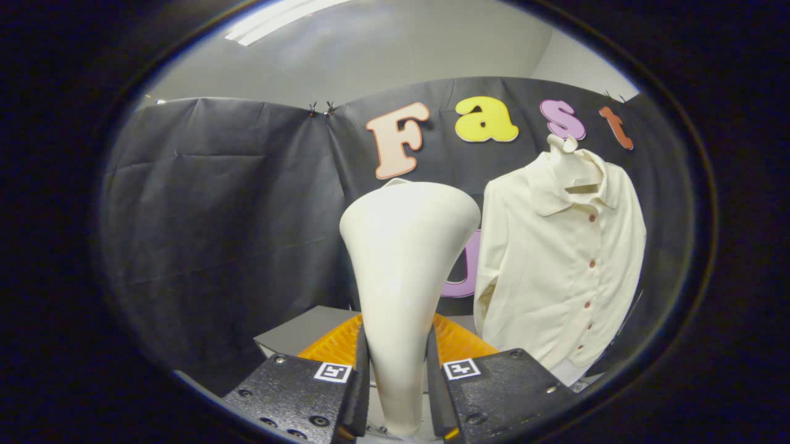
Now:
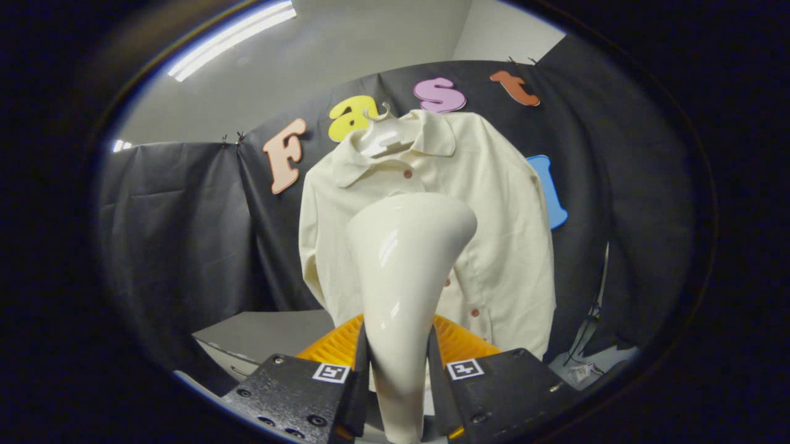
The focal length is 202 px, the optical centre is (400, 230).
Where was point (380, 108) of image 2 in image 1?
[512, 117]
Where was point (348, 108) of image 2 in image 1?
[477, 107]
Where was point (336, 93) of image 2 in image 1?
[458, 86]
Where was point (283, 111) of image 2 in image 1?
[391, 90]
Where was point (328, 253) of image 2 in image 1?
[518, 276]
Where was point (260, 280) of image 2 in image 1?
[344, 270]
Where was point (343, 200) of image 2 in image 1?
[539, 228]
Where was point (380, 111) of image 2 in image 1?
[511, 119]
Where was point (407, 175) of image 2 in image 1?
[591, 219]
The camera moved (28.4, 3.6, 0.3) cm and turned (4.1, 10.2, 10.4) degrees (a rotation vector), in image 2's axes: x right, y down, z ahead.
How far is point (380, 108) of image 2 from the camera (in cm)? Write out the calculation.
In image 1: (512, 117)
Lens distortion: too large to triangulate
Depth by eye ≈ 62.7 cm
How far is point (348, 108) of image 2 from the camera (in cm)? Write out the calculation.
In image 1: (477, 107)
Lens distortion: too large to triangulate
Depth by eye ≈ 64.7 cm
